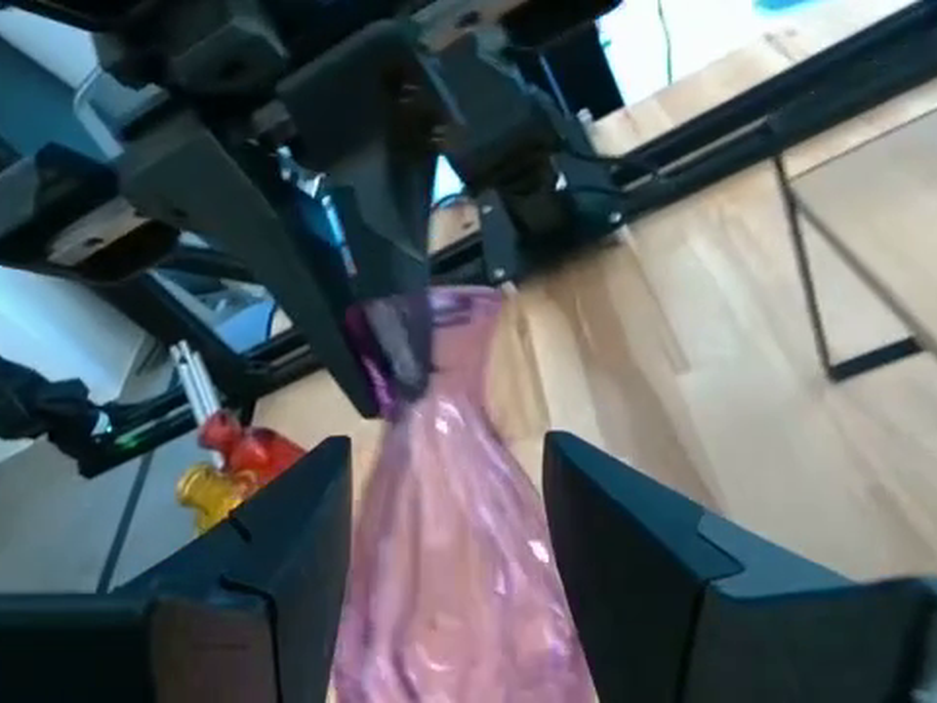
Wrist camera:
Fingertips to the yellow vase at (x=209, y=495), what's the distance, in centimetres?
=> 36.0 centimetres
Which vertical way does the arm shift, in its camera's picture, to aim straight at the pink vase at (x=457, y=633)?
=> down
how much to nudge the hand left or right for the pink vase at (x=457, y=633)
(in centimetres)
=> right: 0.3 centimetres
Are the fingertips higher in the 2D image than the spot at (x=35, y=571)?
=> yes
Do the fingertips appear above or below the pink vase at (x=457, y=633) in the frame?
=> above
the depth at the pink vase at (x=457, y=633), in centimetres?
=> 13.3 centimetres
